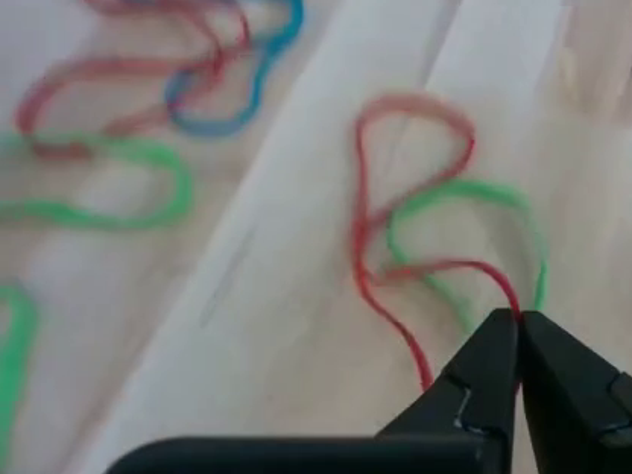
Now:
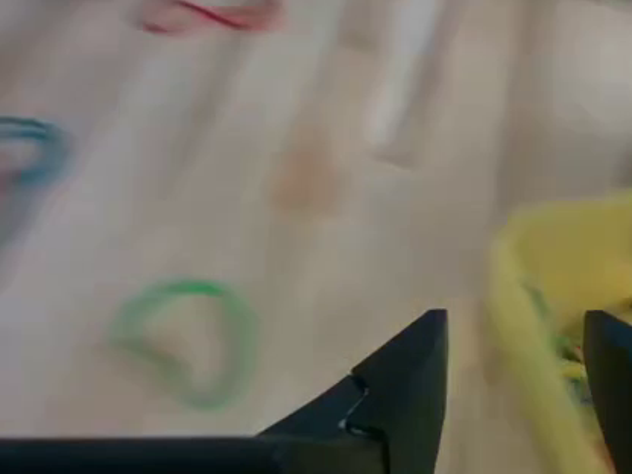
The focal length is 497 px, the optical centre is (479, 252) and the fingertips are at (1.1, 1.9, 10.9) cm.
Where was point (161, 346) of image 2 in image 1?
[434, 273]
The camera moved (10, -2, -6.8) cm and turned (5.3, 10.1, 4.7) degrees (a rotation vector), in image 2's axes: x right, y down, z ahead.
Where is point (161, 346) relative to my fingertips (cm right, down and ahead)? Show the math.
Match in image 1: (434, 273)
Lens distortion: small
Without the rotation = (434, 273) rotated by (-5.3, -10.1, -4.7) degrees = (346, 328)
Shift in x = 346 - 161 = 185 px
Pixels from centre = 346 - 479 = -133 px
Depth = (focal length · move right - pixels from centre · move ahead) / shift = (497 · 10 - (-133) · (-6.8)) / 185 = (4970 - 904.4) / 185 = 4065.6 / 185 = 22.0 cm
Right of the camera ≈ -14.3 cm
Down from the camera ≈ 4.2 cm
Offset = (right, down, depth) - fingertips = (-14.3, 4.2, 22.0) - (1.1, 1.9, 10.9) = (-15.4, 2.3, 11.1) cm
Between the fingers? no
